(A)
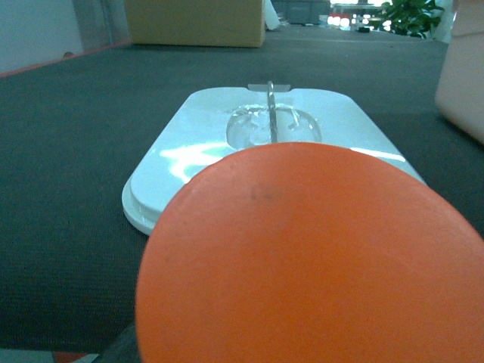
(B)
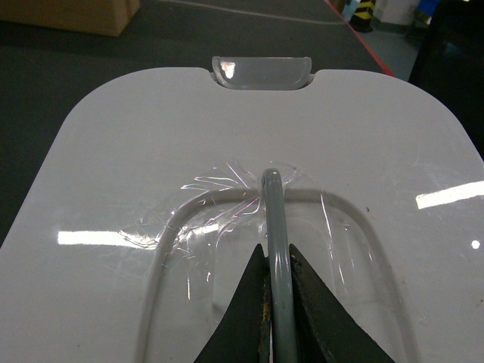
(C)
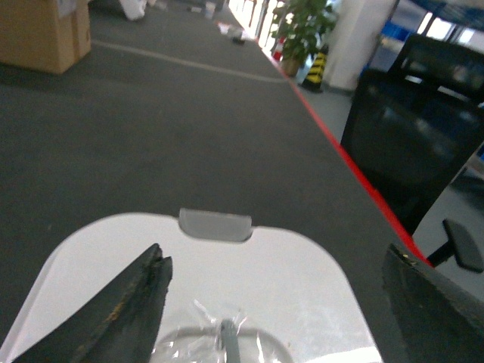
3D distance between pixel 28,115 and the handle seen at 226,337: 67.5 cm
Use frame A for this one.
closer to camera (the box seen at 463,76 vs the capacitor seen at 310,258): the capacitor
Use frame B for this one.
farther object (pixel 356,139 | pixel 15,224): pixel 356,139
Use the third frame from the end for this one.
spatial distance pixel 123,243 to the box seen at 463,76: 38.4 cm
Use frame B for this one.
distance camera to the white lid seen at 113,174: 14.6 cm
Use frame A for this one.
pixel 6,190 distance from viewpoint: 25.1 cm
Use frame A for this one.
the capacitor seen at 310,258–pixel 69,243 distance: 19.7 cm
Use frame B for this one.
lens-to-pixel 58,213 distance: 13.3 cm
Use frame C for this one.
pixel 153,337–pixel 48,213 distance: 44.7 cm
